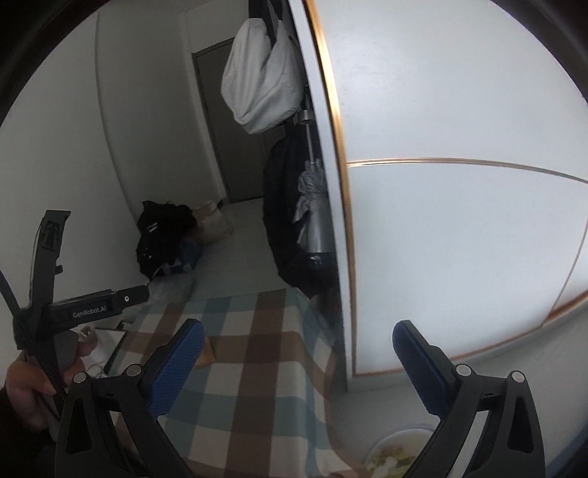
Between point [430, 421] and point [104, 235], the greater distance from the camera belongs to point [104, 235].
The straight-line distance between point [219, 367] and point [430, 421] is 63 cm.
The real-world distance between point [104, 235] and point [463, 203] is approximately 158 cm.
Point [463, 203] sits 28 cm from the camera.
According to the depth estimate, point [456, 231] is 31 cm from the camera.
